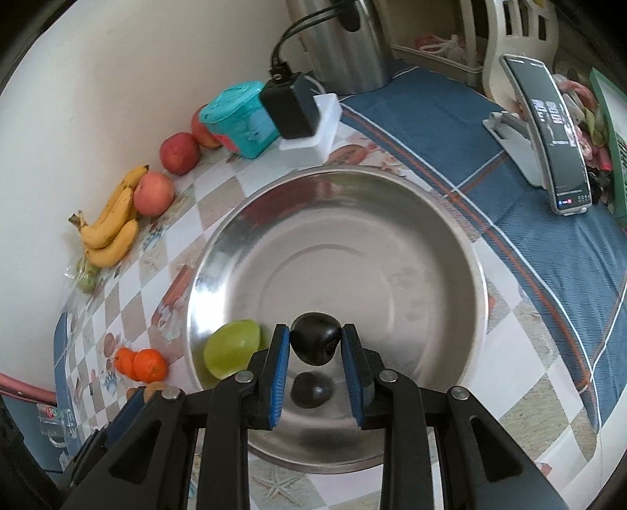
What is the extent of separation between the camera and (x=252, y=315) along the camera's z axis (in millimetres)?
205

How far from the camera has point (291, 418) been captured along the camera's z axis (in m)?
0.158

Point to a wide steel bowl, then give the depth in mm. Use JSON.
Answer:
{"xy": [450, 219], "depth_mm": 141}

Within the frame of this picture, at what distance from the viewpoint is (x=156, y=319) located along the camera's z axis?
24.7 cm

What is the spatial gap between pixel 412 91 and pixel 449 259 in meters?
0.271

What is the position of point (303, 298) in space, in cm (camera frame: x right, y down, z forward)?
(-0.7, 2.3, 19.5)

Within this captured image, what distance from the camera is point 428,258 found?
16.4cm

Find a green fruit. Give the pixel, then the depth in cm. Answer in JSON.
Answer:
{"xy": [231, 346], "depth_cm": 16.5}

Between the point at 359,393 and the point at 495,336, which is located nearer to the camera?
the point at 359,393

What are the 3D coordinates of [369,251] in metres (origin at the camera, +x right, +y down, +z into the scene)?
(0.046, -0.015, 0.189)

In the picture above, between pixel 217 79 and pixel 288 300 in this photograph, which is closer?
pixel 288 300

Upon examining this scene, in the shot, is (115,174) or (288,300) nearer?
(288,300)

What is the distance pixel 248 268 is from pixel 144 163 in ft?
1.221

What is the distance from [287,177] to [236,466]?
0.208 metres

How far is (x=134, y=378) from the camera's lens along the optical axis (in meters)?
0.200

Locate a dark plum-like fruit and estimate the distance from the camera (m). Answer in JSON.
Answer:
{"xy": [315, 343], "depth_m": 0.114}

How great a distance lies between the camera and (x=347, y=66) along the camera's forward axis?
25.1 centimetres

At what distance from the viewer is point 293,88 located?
169 millimetres

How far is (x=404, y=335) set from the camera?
15.7 centimetres

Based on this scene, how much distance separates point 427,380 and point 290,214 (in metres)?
0.180
